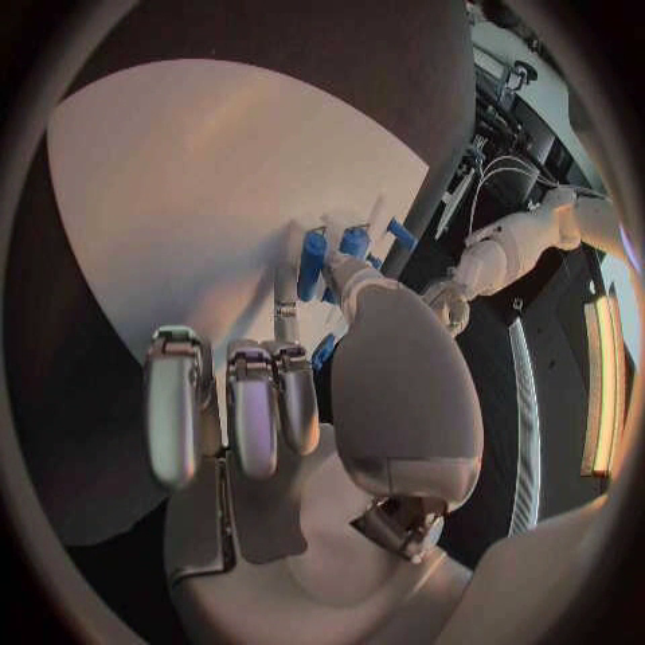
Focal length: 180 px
estimated depth of the spot at (186,309) ... 3.7 in
the spot at (169,272) camera range ... 2.9 in
depth to the spot at (184,311) ... 3.7 in
the spot at (211,136) depth (from camera) ... 2.1 in
spatial distance the spot at (159,255) to the spot at (206,225) ... 1.0 in
camera-to-spot at (159,255) distance ... 2.5 in
